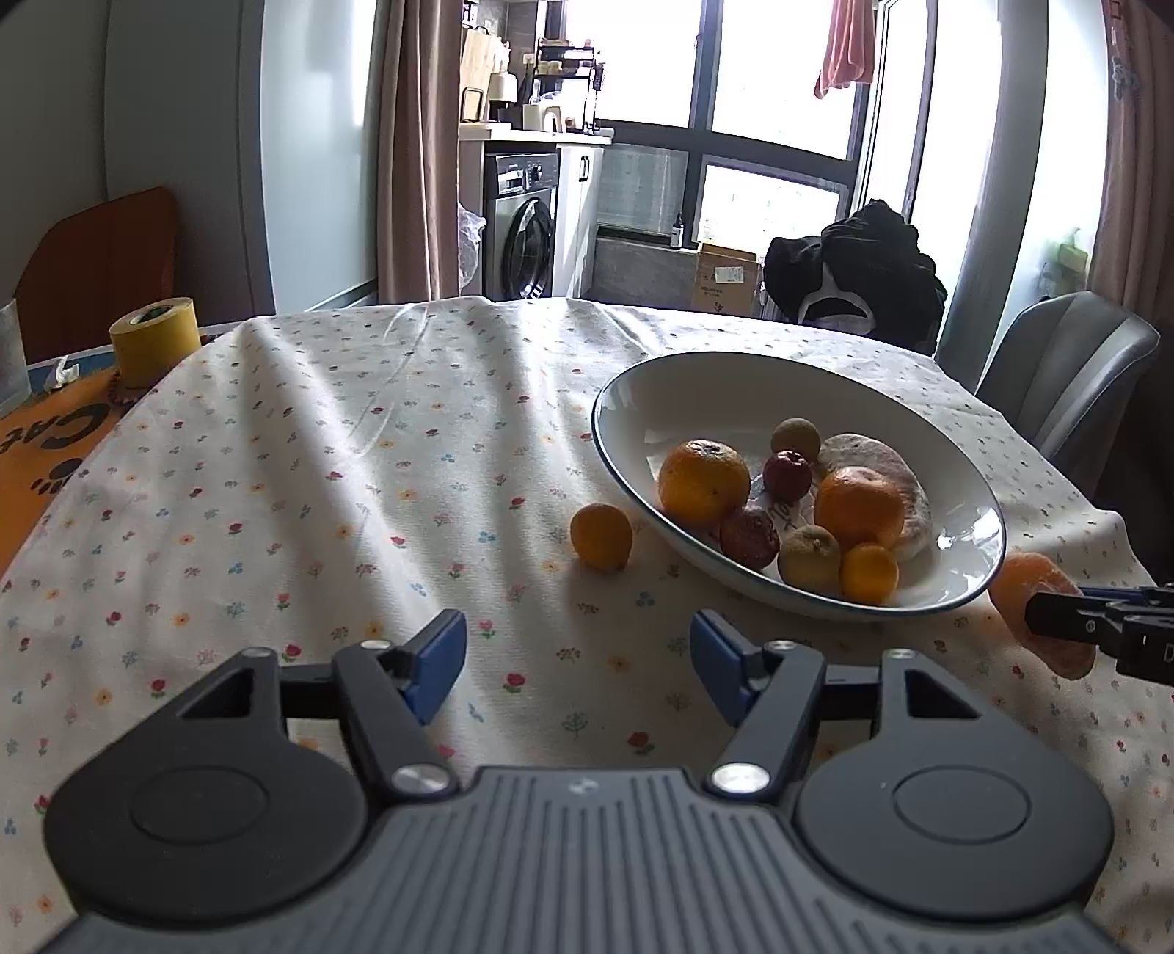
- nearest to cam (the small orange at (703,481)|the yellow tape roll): The small orange.
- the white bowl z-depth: 307 mm.
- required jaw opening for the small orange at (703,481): 39 mm.
